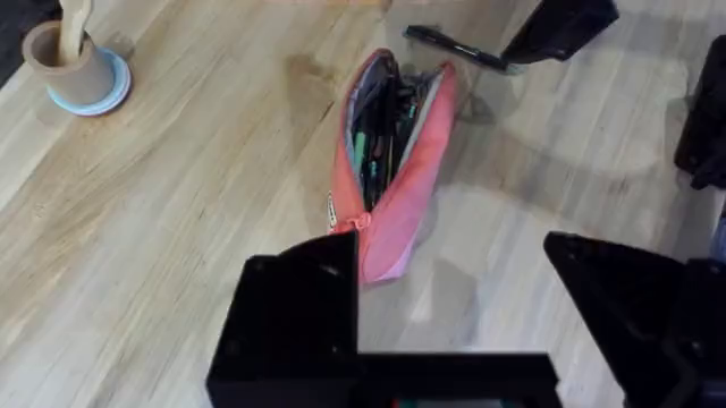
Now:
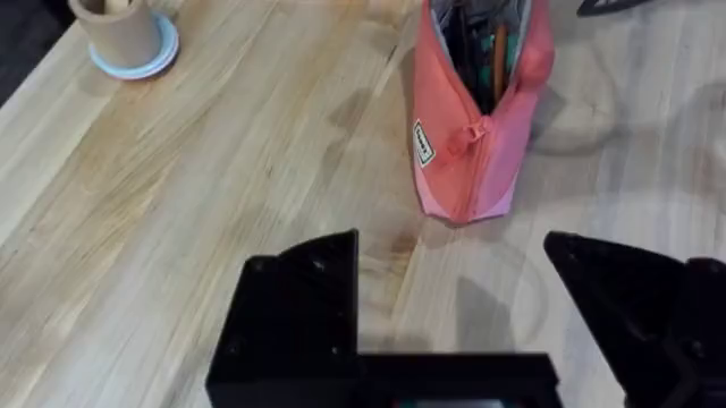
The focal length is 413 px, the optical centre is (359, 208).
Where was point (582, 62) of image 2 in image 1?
[501, 136]
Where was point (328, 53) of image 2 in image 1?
[269, 103]
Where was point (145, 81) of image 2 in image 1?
[98, 116]
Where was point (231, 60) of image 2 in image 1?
[179, 102]
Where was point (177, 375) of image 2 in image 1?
[101, 387]
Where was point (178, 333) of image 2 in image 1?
[105, 352]
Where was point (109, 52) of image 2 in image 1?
[63, 93]
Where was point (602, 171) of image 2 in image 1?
[495, 243]
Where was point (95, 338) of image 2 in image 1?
[36, 349]
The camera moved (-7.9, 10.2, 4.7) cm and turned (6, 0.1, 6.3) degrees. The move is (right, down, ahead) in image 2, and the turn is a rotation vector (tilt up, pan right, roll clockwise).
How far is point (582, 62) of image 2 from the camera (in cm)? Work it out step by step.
In image 1: (501, 136)
Lens distortion: small
Corrected for the turn = (501, 136) rotated by (-6, -0.1, -6.3) degrees = (492, 165)
Shift in y = 165 - 62 = 103 px
Pixels from centre = 165 - 208 = -43 px
Depth = (focal length × move down - pixels from centre × move ahead) / shift = (413 × 10.2 - (-43) × 4.7) / 103 = (4212.6 - (-202.1)) / 103 = 4414.7 / 103 = 42.9 cm
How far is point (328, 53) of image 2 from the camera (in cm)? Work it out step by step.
In image 1: (269, 103)
Lens distortion: small
Corrected for the turn = (269, 103) rotated by (-6, -0.1, -6.3) degrees = (262, 158)
Shift in y = 158 - 53 = 105 px
Pixels from centre = 158 - 208 = -50 px
Depth = (focal length × move down - pixels from centre × move ahead) / shift = (413 × 10.2 - (-50) × 4.7) / 105 = (4212.6 - (-235)) / 105 = 4447.6 / 105 = 42.4 cm
